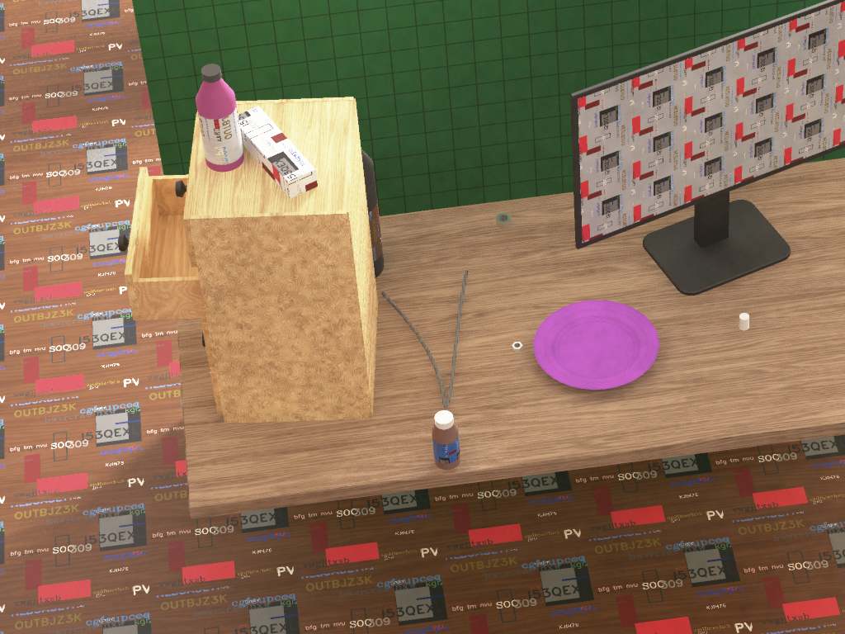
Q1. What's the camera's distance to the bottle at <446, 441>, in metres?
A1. About 4.25 metres

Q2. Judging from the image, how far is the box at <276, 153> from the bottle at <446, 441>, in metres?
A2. About 0.54 metres

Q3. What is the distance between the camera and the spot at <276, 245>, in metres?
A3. About 4.11 metres

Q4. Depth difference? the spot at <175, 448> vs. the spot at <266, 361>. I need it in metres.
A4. About 1.02 metres

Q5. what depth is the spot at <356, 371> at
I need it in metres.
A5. About 4.31 metres

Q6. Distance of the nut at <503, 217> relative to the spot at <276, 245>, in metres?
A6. About 0.70 metres

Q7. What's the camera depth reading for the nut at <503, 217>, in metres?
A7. About 4.70 metres

